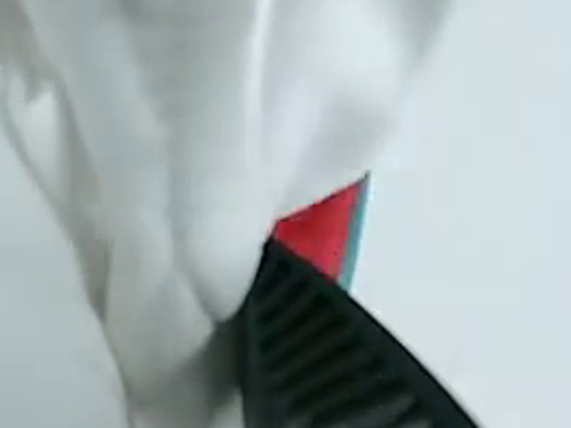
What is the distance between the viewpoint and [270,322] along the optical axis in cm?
12.7

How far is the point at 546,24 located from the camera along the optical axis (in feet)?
1.134

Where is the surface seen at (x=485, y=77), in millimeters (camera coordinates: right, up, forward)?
(67, 46, 333)

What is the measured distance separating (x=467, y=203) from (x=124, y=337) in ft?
0.704

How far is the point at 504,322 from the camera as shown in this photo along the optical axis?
1.095 feet

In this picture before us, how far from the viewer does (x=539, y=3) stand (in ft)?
1.130

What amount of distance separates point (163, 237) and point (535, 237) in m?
0.234

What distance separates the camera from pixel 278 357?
4.72 inches

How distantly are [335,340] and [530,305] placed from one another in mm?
230

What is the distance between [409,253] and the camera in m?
0.318

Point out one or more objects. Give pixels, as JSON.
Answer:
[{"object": "white shirt", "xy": [133, 14]}]

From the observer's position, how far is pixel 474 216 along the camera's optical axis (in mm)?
330

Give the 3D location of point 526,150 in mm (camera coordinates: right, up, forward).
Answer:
(81, 22, 340)

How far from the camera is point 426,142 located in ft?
1.055
